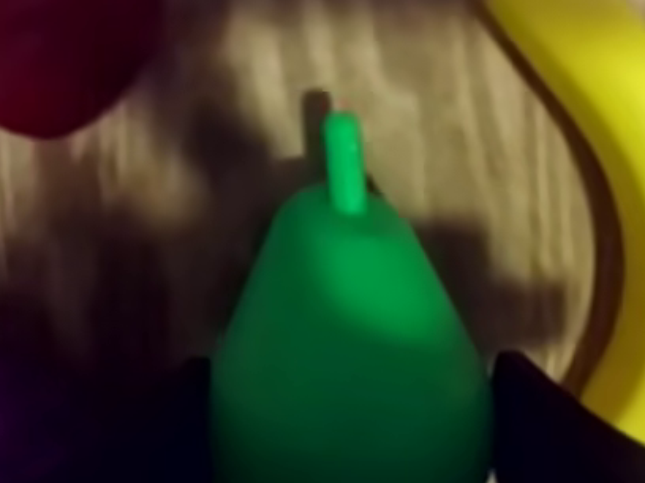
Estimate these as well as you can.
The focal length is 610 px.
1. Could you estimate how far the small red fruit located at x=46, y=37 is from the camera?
It's roughly 101 mm from the lens.
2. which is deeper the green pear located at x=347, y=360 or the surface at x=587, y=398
The surface at x=587, y=398 is the farther one.
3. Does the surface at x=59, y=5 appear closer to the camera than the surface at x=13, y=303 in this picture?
yes
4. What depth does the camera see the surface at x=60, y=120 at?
116 mm from the camera.
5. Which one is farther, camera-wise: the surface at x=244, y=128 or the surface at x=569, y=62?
The surface at x=244, y=128 is deeper.
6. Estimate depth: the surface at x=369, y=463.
Somewhere near 104 mm.
